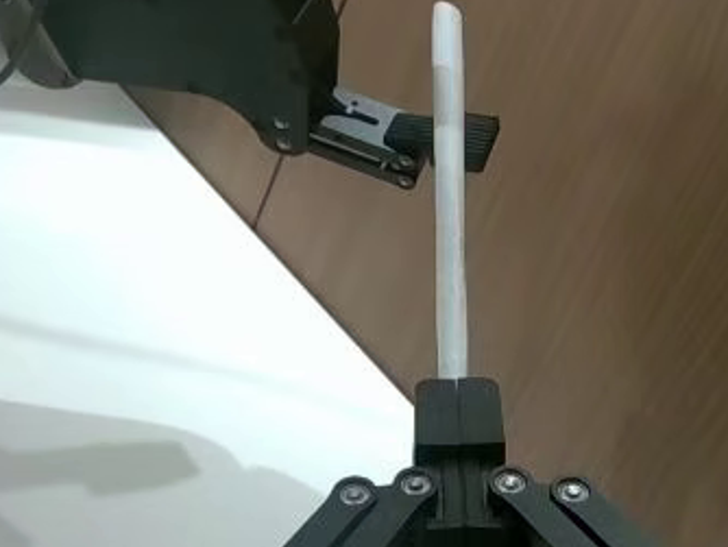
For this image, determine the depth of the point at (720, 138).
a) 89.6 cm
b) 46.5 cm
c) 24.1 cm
b
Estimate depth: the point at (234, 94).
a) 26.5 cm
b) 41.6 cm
a
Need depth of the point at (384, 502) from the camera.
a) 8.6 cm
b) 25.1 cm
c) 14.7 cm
c
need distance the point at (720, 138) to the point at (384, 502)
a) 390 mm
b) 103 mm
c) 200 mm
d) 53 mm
a
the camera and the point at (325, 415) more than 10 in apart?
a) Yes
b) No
a
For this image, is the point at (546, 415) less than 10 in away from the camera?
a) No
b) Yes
a
